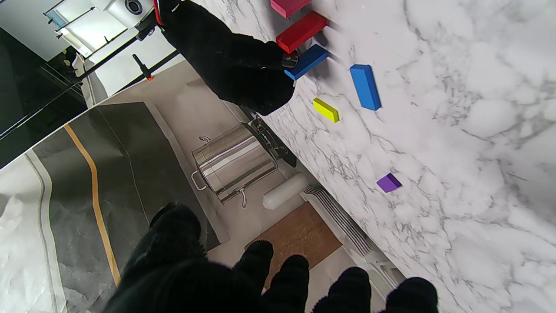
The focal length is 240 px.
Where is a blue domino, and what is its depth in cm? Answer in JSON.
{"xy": [362, 71], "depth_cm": 20.3}
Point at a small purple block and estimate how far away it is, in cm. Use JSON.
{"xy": [388, 183], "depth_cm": 30.2}
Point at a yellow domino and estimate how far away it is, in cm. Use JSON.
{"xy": [323, 108], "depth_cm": 32.2}
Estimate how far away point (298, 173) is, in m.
0.797
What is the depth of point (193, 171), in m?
0.875
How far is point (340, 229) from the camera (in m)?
0.686
